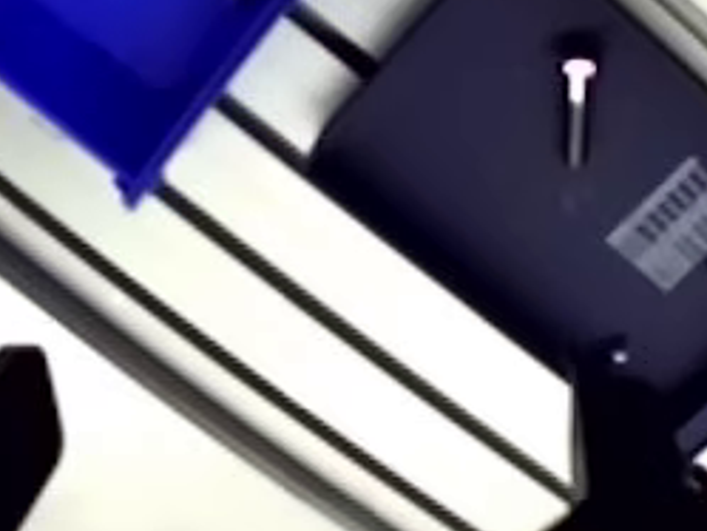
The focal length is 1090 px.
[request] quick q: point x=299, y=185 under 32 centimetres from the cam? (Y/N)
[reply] N
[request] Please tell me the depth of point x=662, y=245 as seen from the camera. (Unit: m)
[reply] Roughly 0.435 metres
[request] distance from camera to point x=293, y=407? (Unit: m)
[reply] Roughly 0.511 metres
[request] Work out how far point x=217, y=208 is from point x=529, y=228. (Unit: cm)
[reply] Roughly 13.3 centimetres
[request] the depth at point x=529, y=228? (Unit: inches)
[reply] Roughly 17.4 inches
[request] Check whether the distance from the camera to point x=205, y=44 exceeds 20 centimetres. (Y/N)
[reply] Y
